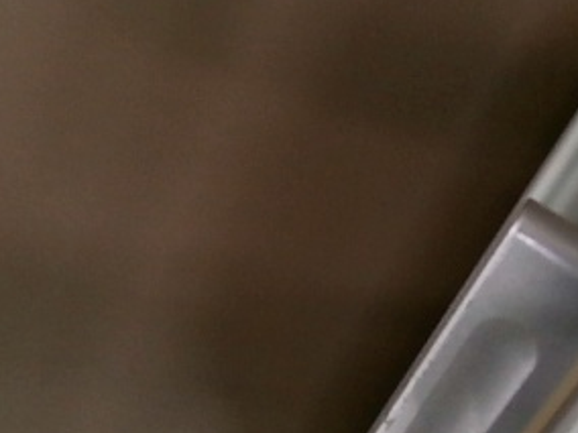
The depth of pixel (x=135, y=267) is 0.30 meters.
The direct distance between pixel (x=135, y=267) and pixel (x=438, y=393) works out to 0.18 meters.
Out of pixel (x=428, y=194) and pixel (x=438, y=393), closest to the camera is pixel (x=438, y=393).
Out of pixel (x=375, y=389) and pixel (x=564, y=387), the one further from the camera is pixel (x=375, y=389).
